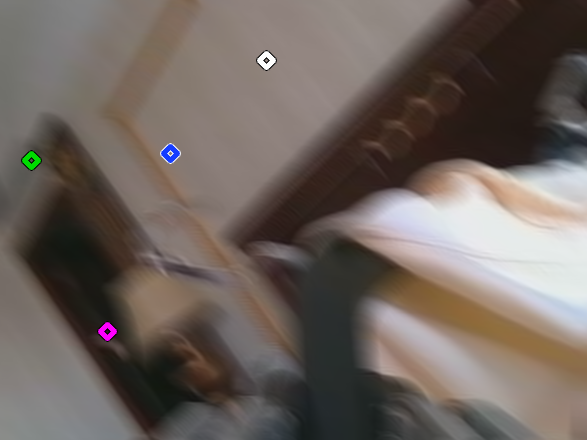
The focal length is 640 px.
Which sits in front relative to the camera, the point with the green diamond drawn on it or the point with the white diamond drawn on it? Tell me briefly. the point with the white diamond drawn on it
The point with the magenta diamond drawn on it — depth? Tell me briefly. The depth is 388 cm.
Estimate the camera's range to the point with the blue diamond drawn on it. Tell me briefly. Somewhere near 278 cm.
